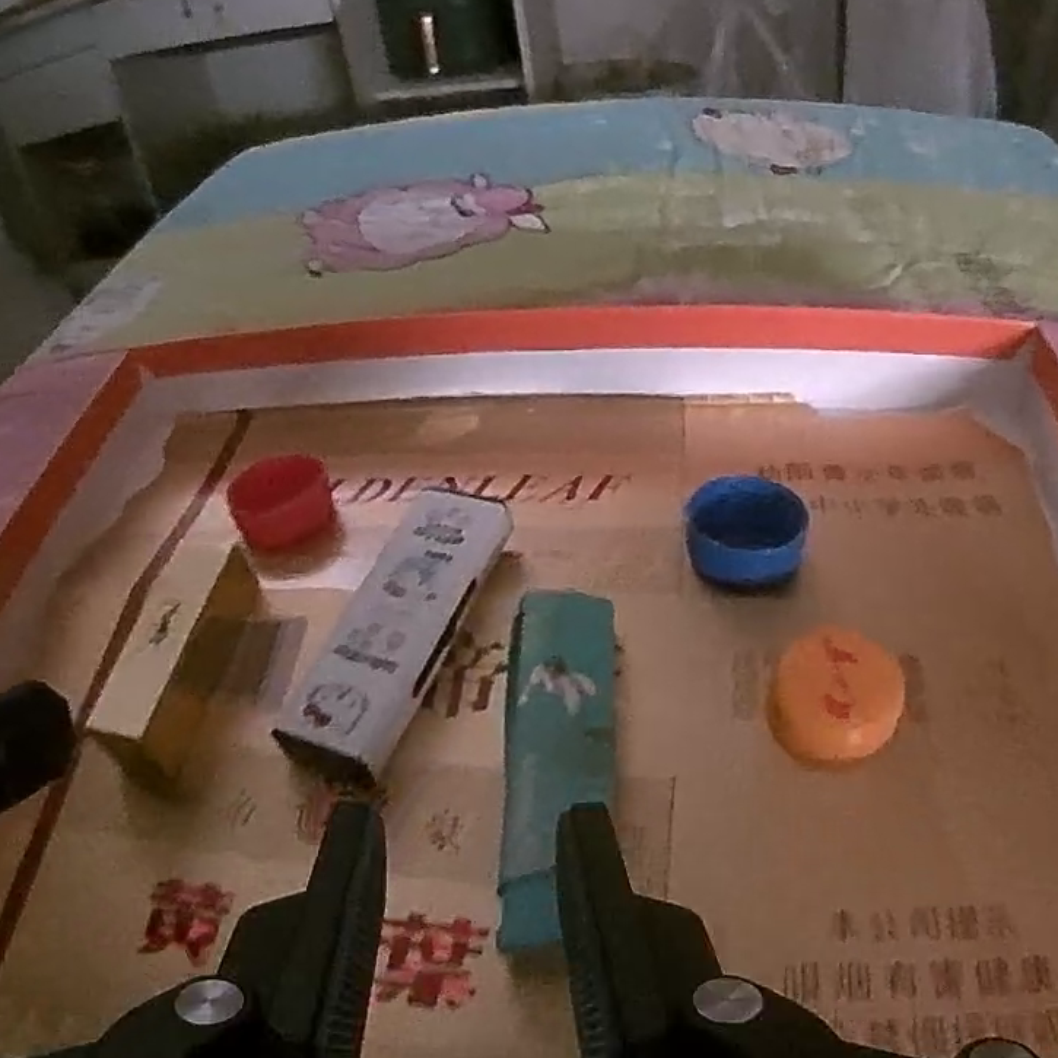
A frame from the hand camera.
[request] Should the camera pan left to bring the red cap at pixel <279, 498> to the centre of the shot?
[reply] yes
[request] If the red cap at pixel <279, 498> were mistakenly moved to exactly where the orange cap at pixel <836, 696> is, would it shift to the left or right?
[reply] right
